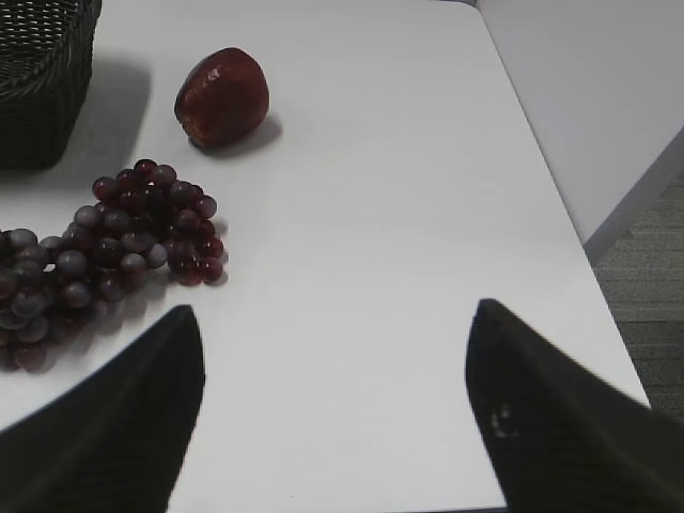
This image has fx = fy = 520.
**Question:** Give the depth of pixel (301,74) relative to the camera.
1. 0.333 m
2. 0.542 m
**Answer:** 2. 0.542 m

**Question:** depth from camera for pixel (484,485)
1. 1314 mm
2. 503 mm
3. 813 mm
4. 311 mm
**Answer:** 4. 311 mm

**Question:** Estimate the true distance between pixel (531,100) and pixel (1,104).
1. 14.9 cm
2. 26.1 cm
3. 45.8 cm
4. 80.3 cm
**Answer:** 3. 45.8 cm

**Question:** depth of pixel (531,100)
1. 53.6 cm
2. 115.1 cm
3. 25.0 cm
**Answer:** 1. 53.6 cm

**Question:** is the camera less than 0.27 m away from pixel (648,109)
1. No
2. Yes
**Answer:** 1. No

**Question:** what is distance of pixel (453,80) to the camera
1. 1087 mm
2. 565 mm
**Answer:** 2. 565 mm

